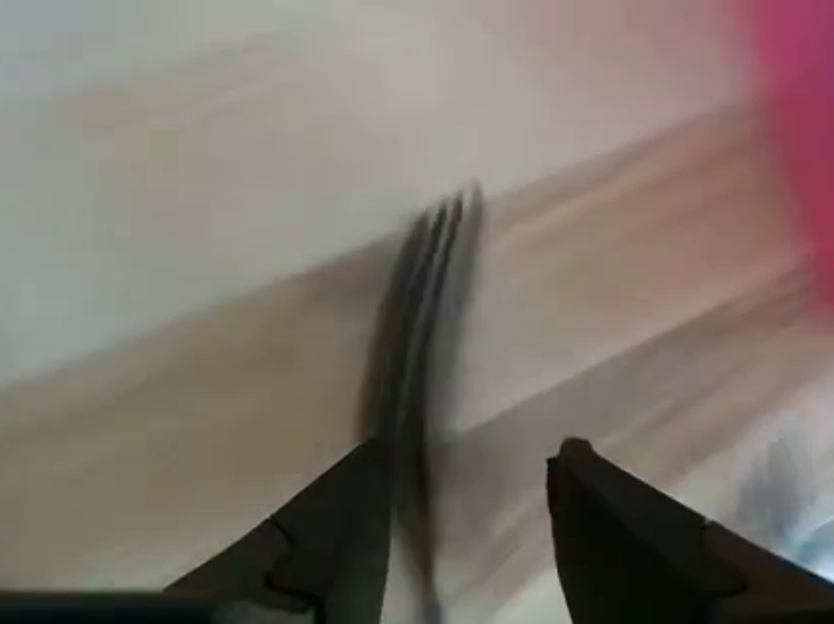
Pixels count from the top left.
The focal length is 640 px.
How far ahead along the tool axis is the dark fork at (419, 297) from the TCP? Roughly 2.0 centimetres
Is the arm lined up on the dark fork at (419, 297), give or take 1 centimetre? No
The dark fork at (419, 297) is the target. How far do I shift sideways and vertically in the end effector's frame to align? 0.8 centimetres left; 2.5 centimetres up
